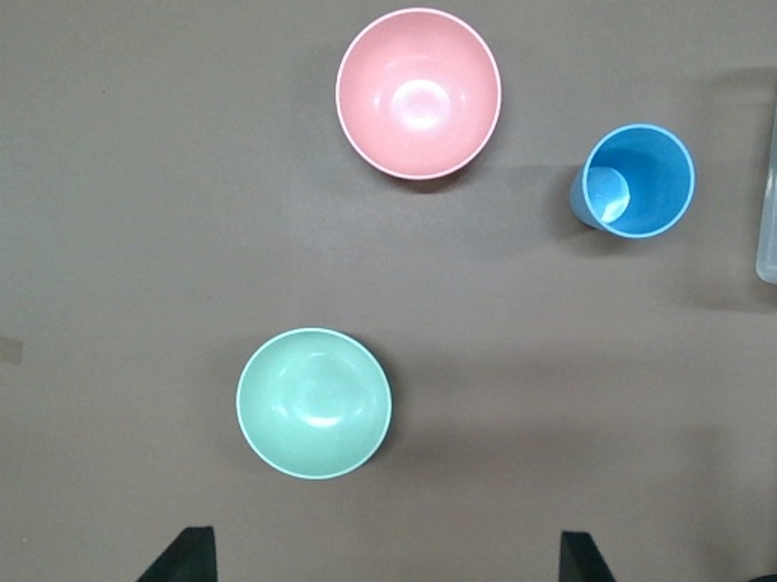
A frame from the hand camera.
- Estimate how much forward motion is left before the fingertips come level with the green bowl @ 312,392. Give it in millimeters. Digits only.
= 395
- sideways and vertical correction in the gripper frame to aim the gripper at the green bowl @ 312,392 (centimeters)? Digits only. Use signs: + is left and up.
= +10.0, -4.5
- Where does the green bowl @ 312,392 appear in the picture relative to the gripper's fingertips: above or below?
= above
